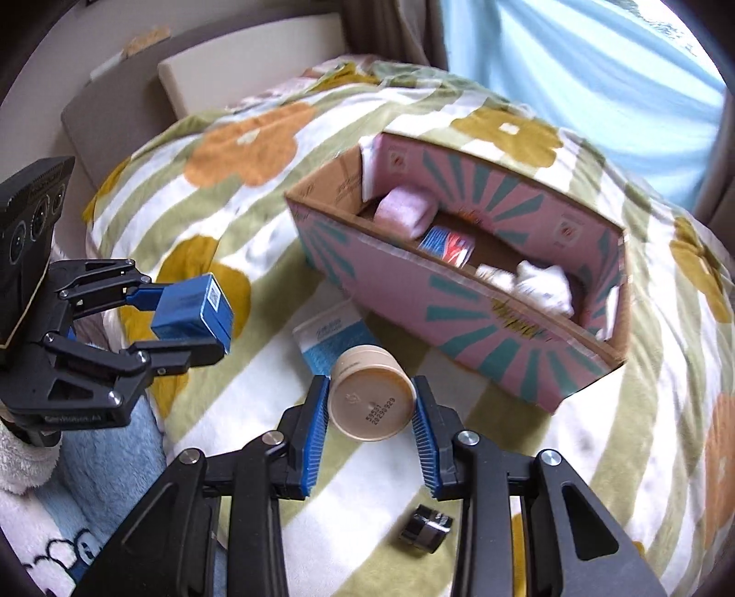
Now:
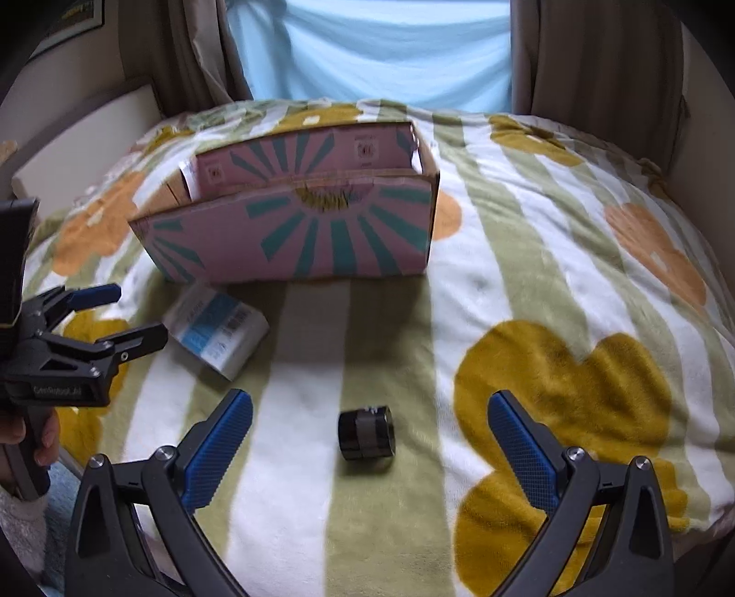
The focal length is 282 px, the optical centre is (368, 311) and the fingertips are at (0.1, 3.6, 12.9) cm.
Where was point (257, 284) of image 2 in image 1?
[401, 333]
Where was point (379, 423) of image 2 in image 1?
[440, 533]
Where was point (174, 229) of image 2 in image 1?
[337, 238]
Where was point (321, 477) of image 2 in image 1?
[372, 537]
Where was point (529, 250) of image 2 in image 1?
[640, 428]
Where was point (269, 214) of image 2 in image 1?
[451, 295]
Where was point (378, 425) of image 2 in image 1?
[439, 533]
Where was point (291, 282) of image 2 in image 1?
[434, 349]
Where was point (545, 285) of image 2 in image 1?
[626, 475]
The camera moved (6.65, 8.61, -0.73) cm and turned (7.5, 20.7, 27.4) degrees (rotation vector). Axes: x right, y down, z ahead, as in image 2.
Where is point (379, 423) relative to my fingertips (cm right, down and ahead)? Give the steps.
Same point in image 1: (440, 533)
Lens distortion: too large to triangulate
Estimated depth: about 16.6 cm
Right of the camera: about 0.7 cm
Down from the camera: about 7.0 cm
From the fingertips = (right, down, depth) - fingertips = (0.7, 7.0, 16.6) - (0.1, 3.6, 12.9) = (0.6, 3.4, 3.7) cm
Between the fingers? no
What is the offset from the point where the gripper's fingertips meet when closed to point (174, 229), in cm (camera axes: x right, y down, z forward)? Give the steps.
Same point in image 1: (337, 238)
Lens distortion: too large to triangulate
Estimated depth: about 22.2 cm
Right of the camera: about -19.3 cm
Down from the camera: about -8.1 cm
From the fingertips = (right, down, depth) - fingertips = (-19.3, -8.1, 22.2) - (0.1, 3.6, 12.9) = (-19.4, -11.7, 9.3) cm
Between the fingers? no
